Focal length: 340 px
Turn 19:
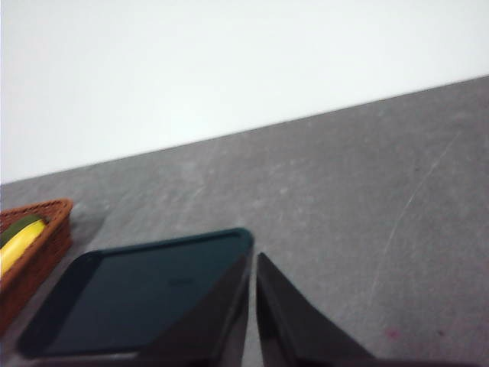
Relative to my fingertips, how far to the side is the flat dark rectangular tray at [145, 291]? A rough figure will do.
5 inches to the left.
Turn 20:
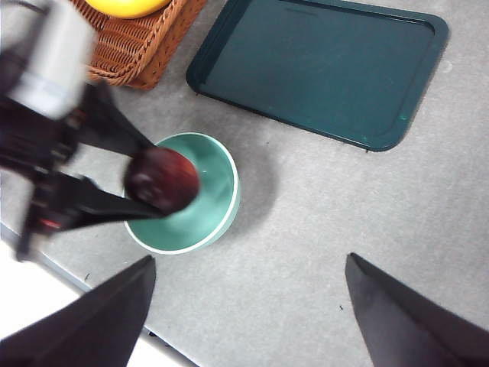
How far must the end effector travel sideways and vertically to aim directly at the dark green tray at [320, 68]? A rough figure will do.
3 inches to the right; 2 inches up.
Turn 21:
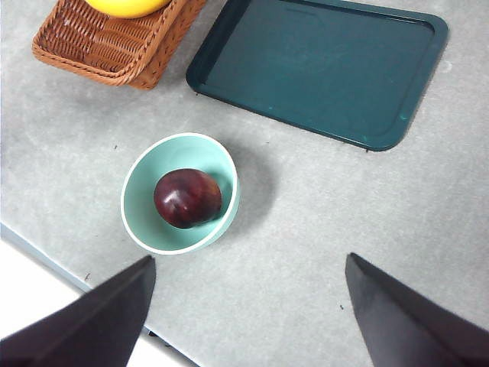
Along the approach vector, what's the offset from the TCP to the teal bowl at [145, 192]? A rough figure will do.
9 inches.
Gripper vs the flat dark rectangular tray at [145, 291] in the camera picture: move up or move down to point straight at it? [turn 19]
Down.
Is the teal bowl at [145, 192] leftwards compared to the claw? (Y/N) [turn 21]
Y.
